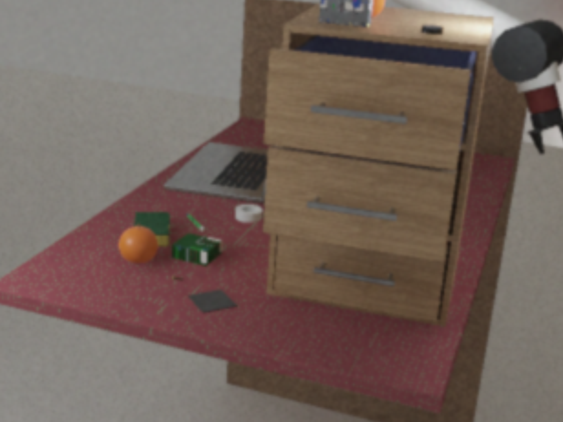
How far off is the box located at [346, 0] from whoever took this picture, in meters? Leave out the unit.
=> 1.40
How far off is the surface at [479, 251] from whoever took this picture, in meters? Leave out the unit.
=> 1.81
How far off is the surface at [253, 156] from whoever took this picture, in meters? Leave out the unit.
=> 2.25
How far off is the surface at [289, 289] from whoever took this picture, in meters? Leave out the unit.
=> 1.54
